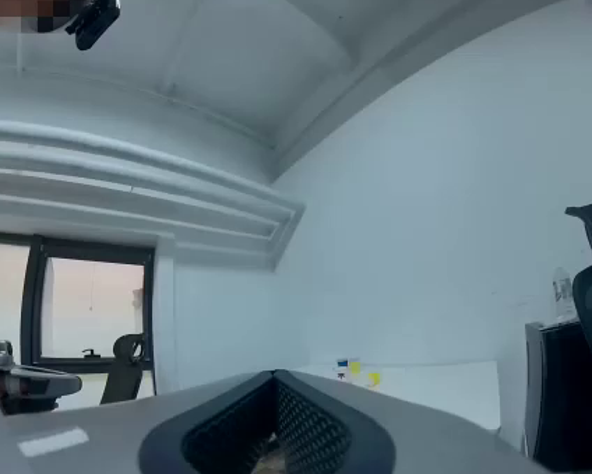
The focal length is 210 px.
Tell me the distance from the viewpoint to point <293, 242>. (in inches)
73.3 in
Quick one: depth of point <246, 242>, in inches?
75.6 in
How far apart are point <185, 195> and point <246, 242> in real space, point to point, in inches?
28.8 in
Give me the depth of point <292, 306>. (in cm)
172.5 cm
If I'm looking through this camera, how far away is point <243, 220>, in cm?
188.7 cm
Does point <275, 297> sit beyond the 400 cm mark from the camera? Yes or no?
no
